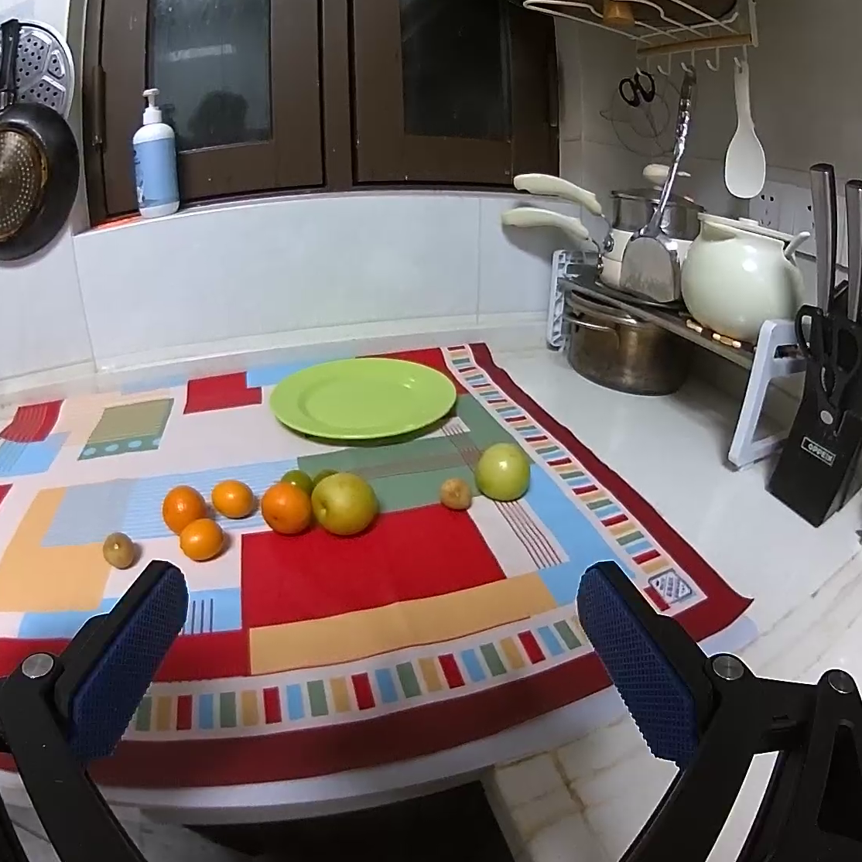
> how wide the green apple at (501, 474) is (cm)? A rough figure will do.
5
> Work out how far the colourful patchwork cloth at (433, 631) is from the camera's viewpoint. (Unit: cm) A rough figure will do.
28
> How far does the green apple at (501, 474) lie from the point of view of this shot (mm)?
390
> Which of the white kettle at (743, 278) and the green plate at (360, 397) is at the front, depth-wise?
white kettle
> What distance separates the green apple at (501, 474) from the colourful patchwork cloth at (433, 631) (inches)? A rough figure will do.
6
